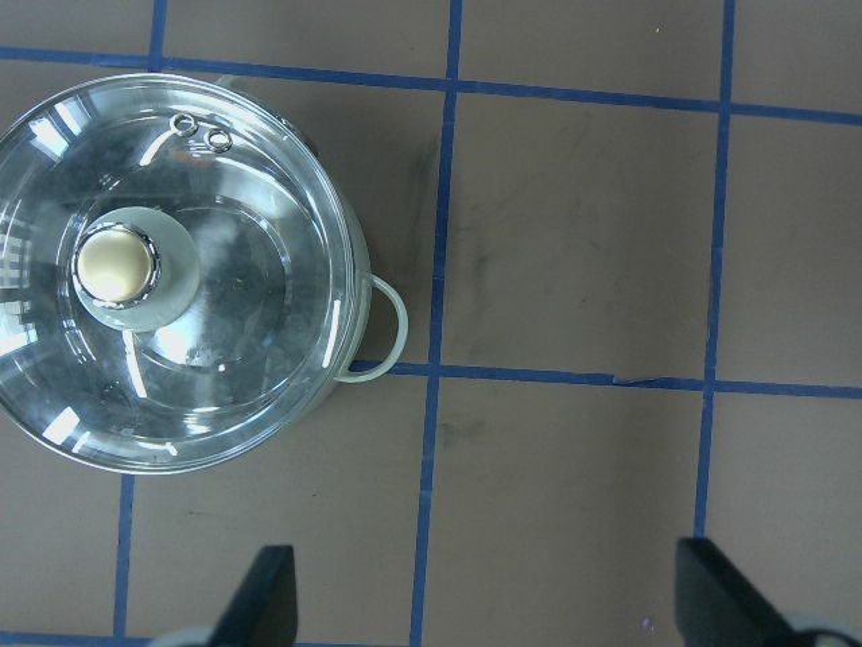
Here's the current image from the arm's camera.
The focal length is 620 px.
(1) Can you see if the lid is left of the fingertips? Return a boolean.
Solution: True
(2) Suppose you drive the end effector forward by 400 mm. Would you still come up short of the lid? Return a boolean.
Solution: False
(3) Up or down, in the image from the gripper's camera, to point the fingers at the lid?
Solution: up
